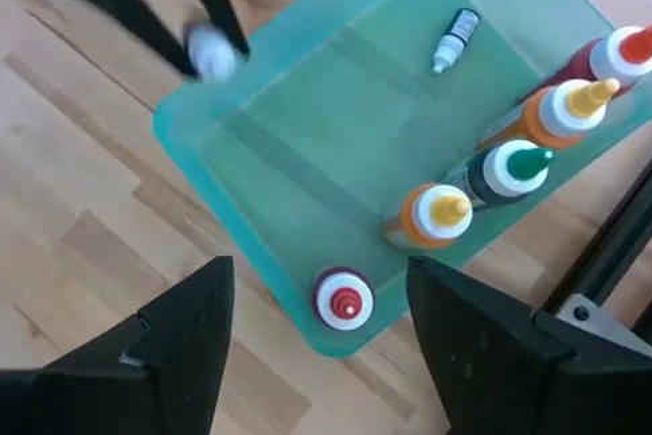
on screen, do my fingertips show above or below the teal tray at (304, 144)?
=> below
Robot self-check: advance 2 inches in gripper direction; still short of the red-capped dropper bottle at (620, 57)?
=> yep
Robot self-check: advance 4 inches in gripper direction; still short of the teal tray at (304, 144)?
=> yep
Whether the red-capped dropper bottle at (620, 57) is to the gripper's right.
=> yep
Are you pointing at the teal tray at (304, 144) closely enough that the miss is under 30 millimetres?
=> yep
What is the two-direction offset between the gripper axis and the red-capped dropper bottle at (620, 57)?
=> 6.3 inches to the right; 1.9 inches up
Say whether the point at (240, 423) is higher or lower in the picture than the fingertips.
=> lower
